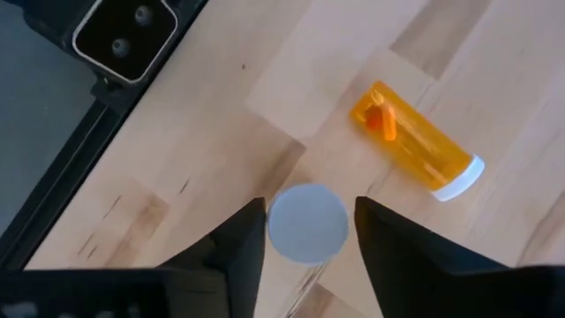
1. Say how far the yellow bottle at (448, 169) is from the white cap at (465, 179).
My estimate is 8 mm.
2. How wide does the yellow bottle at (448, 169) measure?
I'd say 24 mm.
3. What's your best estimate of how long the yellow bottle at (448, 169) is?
63 mm, roughly.
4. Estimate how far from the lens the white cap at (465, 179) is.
Estimated at 126 mm.
